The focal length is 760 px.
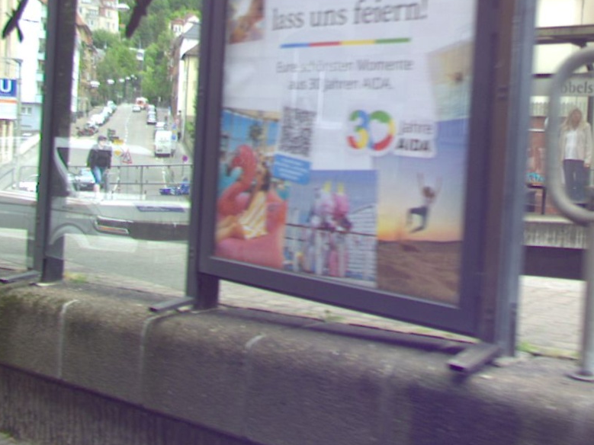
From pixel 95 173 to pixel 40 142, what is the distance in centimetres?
1702

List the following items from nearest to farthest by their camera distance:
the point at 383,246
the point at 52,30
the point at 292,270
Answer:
the point at 52,30 → the point at 383,246 → the point at 292,270

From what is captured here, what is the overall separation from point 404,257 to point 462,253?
1.17 m

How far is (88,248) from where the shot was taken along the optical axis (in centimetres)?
611

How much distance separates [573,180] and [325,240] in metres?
12.0

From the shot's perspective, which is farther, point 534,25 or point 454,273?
point 454,273

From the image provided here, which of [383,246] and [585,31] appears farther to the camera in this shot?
[383,246]

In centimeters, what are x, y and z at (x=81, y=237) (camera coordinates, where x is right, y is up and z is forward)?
(-188, -11, 700)

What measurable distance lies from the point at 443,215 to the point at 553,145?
1049 cm

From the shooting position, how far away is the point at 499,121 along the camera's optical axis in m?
2.10

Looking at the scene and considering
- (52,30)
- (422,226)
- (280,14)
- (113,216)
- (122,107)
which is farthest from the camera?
(122,107)

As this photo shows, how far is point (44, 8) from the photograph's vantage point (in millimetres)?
3794

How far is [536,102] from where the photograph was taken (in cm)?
209

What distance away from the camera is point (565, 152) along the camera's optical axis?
2.01 meters

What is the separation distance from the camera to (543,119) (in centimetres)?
202

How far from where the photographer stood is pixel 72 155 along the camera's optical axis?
3.97 m

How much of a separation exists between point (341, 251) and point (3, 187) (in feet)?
30.7

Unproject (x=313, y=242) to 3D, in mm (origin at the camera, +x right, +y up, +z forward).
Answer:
(337, -365, 14220)

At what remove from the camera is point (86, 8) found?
1524 cm

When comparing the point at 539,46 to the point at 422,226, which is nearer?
the point at 539,46

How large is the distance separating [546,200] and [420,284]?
1060 centimetres

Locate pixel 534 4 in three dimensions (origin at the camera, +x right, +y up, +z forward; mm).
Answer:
(673, 598, 2059)

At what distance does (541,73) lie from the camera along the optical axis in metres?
2.01
